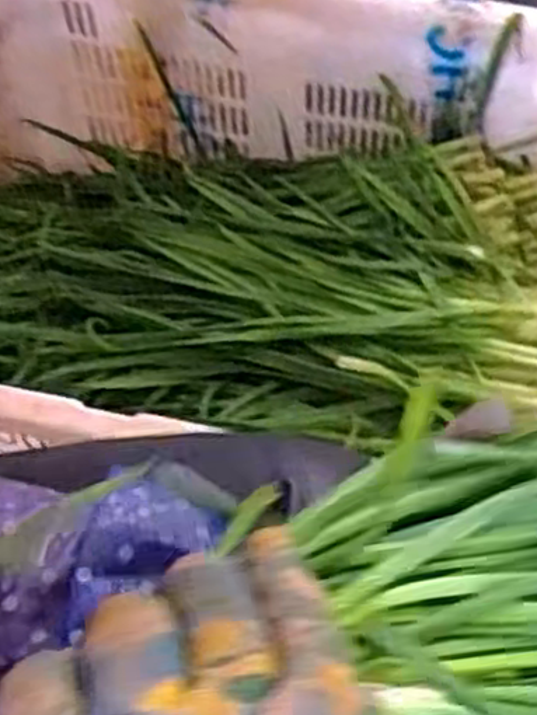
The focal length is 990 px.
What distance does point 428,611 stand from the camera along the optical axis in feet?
0.96

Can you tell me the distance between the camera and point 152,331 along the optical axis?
78.8 centimetres

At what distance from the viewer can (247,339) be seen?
0.77 meters

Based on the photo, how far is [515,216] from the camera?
32.91 inches

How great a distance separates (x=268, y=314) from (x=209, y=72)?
0.901ft

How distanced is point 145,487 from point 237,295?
1.486ft

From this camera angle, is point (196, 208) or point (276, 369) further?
point (196, 208)

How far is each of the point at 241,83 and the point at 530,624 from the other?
712 millimetres

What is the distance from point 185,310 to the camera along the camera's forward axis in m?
0.81

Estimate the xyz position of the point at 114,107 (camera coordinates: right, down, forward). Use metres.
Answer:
(-0.148, -0.243, 0.978)

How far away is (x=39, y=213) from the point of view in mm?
962

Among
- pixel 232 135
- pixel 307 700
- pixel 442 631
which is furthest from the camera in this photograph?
pixel 232 135

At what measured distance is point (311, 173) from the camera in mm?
910

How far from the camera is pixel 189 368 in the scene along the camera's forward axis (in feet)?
2.59

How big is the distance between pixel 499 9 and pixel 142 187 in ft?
1.20

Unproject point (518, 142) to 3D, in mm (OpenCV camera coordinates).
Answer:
(225, -194, 883)

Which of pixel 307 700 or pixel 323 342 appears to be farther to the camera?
pixel 323 342

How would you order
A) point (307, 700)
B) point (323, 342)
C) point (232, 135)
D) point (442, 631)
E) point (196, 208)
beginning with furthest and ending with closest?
point (232, 135) > point (196, 208) > point (323, 342) > point (442, 631) > point (307, 700)

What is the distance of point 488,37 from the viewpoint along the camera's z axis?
31.80 inches

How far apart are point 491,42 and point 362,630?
2.113ft

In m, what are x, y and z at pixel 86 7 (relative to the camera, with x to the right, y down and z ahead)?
(-0.159, -0.307, 0.889)

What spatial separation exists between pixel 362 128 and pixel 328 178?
73 millimetres

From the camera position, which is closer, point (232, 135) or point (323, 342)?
point (323, 342)
